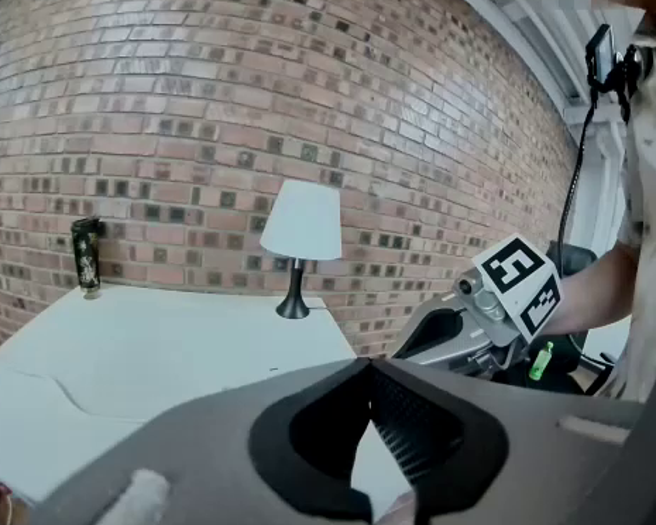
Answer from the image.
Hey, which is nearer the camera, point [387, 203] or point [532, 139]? Point [387, 203]
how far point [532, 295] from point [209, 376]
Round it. About 47 cm
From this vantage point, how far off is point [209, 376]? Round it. About 34 cm
